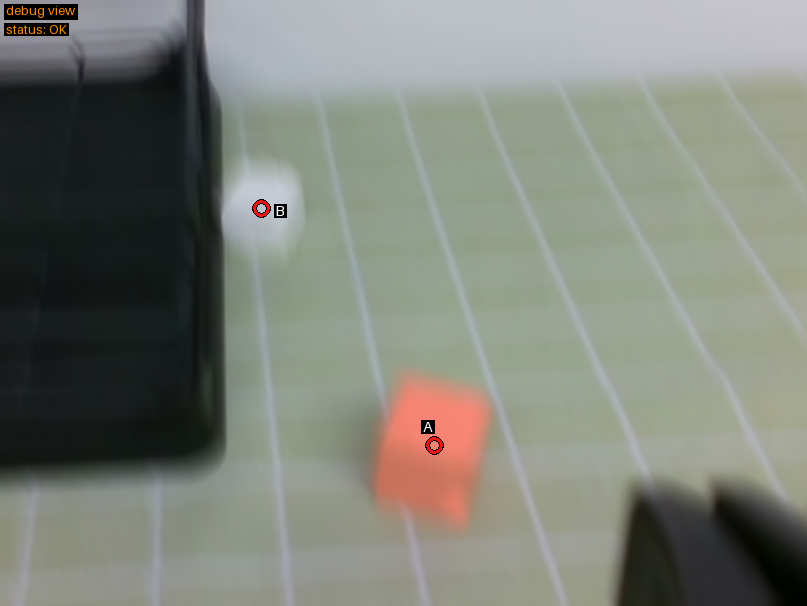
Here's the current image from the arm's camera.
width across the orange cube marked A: 36 millimeters
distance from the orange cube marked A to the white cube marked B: 166 millimeters
